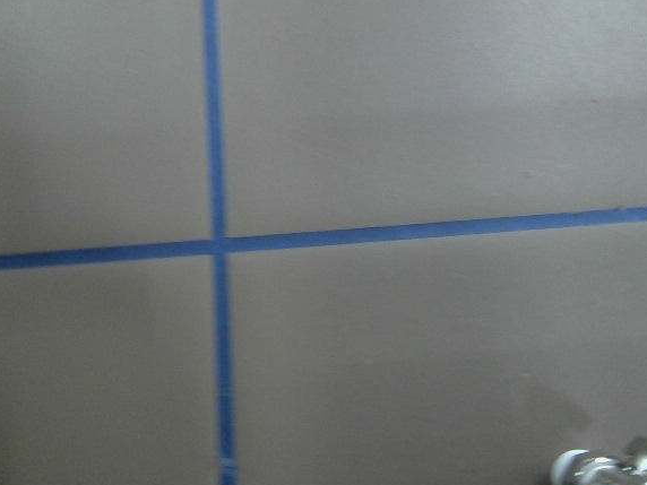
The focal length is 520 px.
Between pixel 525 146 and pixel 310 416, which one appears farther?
pixel 525 146

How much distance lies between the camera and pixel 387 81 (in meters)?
0.37

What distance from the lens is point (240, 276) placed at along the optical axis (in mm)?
350

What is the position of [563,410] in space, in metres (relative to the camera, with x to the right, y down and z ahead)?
(0.158, 0.111, 0.339)

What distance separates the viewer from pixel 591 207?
35.8 cm

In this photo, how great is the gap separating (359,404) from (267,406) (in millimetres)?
59

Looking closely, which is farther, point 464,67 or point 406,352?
point 464,67

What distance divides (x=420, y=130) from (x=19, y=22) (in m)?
0.29

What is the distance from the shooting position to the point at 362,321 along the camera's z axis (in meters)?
0.35

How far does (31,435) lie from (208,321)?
132 millimetres

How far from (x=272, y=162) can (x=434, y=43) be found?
14.4 centimetres

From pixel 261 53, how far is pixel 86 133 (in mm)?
132

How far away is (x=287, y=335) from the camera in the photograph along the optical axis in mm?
345

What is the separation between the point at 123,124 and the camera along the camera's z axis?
0.36 meters

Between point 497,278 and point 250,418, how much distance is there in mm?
187

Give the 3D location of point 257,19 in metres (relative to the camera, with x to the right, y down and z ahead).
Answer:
(-0.047, -0.157, 0.374)

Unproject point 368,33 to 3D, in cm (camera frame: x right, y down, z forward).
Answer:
(3.2, -14.8, 37.3)

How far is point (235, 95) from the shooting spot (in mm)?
366

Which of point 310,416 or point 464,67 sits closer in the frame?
point 310,416

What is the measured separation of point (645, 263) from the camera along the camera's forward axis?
1.156 feet

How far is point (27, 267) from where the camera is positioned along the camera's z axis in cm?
35.1
